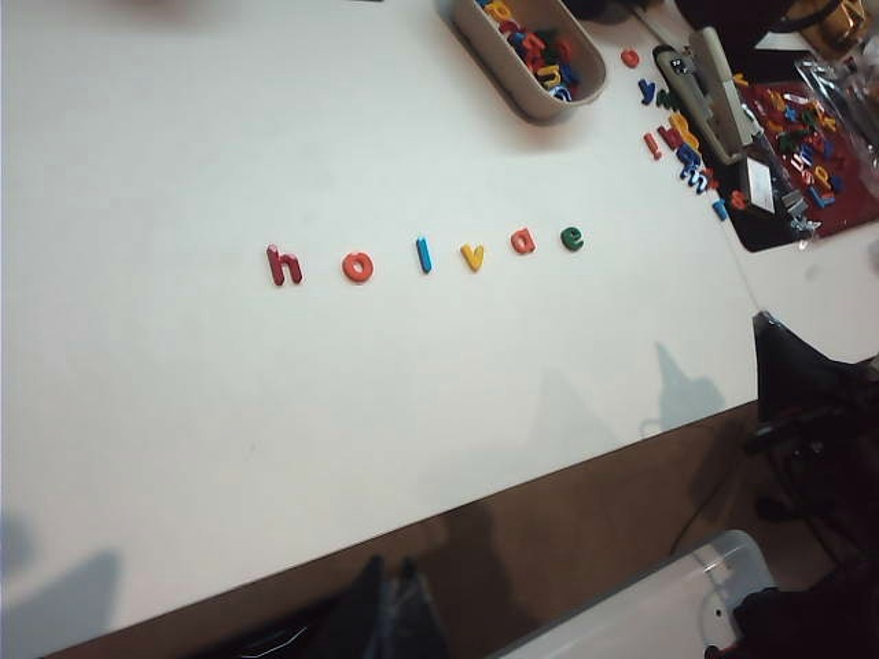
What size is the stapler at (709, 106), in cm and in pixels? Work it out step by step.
True size ≈ 15.8 cm
Edge pixels: (687, 49), (732, 163)
Size in the image = √((732 - 687)² + (163 - 49)²) = 123 px
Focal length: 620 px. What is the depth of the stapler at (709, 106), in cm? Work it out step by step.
Depth = focal length · true size / size in the image = 620 · 15.8 / 123 = 79.6 cm
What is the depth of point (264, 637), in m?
1.024
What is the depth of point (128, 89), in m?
0.473
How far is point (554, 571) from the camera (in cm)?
127.7
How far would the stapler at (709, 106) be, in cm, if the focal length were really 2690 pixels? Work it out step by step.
Depth = focal length · true size / size in the image = 2690 · 15.8 / 123 = 345.5 cm
